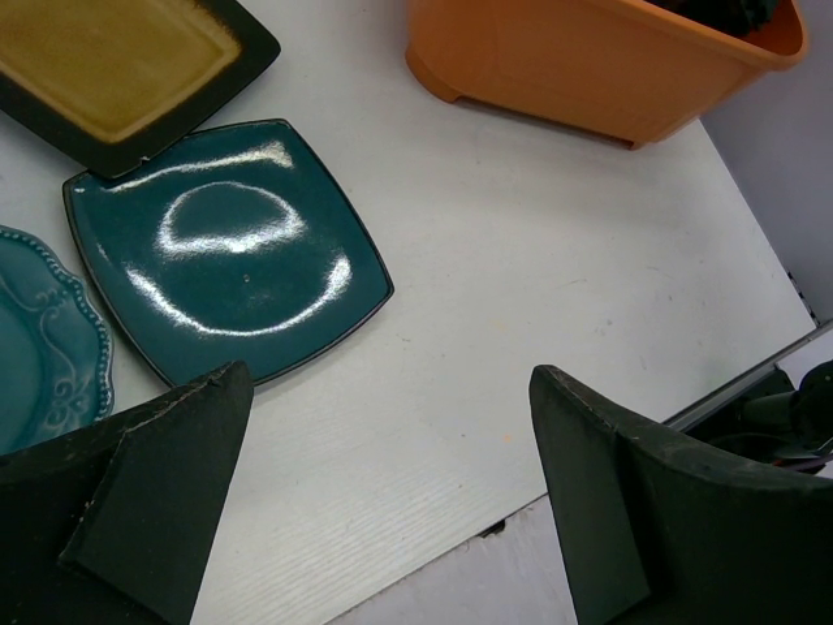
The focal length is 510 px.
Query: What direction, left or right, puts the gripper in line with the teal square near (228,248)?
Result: Easy: left.
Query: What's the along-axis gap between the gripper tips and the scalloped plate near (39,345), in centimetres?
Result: The scalloped plate near (39,345) is 9.2 centimetres ahead.
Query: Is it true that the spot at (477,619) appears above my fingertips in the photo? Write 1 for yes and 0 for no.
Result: 0.
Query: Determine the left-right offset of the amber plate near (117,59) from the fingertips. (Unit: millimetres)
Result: Just about 211 millimetres to the left.
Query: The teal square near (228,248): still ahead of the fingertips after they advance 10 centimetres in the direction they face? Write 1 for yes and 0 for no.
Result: 1
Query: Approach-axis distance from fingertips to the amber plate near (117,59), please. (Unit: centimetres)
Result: Still 30.3 centimetres.
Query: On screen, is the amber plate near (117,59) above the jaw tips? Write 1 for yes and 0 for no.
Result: 1.
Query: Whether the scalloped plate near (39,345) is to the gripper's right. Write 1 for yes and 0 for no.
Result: 0
